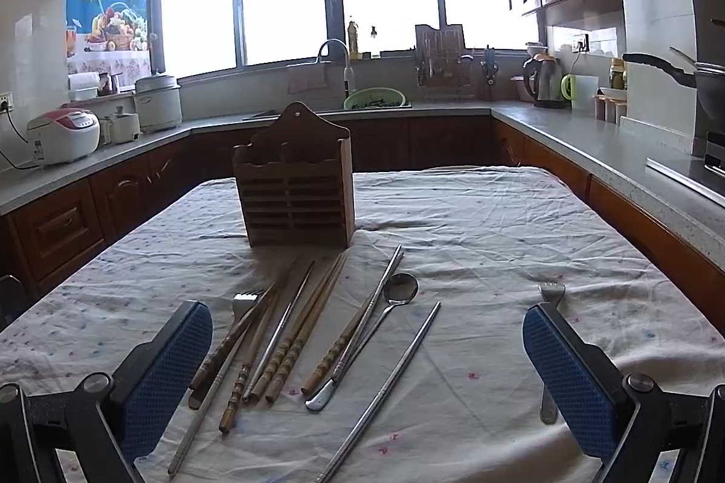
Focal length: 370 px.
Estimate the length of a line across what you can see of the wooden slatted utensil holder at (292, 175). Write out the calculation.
Real size ≈ 19.2 cm
Edges: (290, 104), (296, 244)
Size in pixels = √((296 − 290)² + (244 − 104)²) = 140 px
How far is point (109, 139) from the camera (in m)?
1.413
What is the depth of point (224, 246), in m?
0.498
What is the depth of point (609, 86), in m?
1.197
